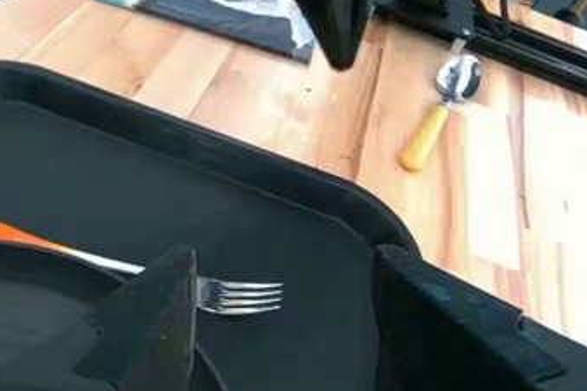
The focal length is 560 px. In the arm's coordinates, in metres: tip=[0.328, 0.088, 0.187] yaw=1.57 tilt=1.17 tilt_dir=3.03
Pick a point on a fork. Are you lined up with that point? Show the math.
Fork: pixel (225, 296)
Where the gripper would land if lowered vertically: below the image
Error right in the image ≈ 0.032 m
Error up in the image ≈ 0.119 m
Image right, in the arm's axes = (cos(yaw), sin(yaw)) = (cos(1.57), sin(1.57)) = (0.001, 1.000)
Image up, in the arm's axes = (-sin(yaw), cos(yaw)) = (-1.000, 0.001)
Move = error right × image right + error up × image up = 0.032 × (0.001, 1.000) + 0.119 × (-1.000, 0.001) = (-0.119, 0.032) m
Goal = tip + move = (0.328, 0.088) + (-0.119, 0.032) = (0.209, 0.120) m
Length of the move = √((-0.119)² + 0.032²) = 0.123 m
Lined up (within 0.02 m)? 0.123 ≥ 0.02, so no
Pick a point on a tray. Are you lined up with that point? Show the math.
Tray: pixel (2, 142)
Where the gripper would land if lowered vertically: below the image
Error right in the image ≈ -0.122 m
Error up in the image ≈ 0.210 m
Image right, in the arm's axes = (cos(yaw), sin(yaw)) = (cos(1.57), sin(1.57)) = (0.001, 1.000)
Image up, in the arm's axes = (-sin(yaw), cos(yaw)) = (-1.000, 0.001)
Move = error right × image right + error up × image up = -0.122 × (0.001, 1.000) + 0.210 × (-1.000, 0.001) = (-0.210, -0.122) m
Goal = tip + move = (0.328, 0.088) + (-0.210, -0.122) = (0.118, -0.034) m
Length of the move = √((-0.210)² + (-0.122)²) = 0.243 m
Lined up (within 0.02 m)? 0.243 ≥ 0.02, so no
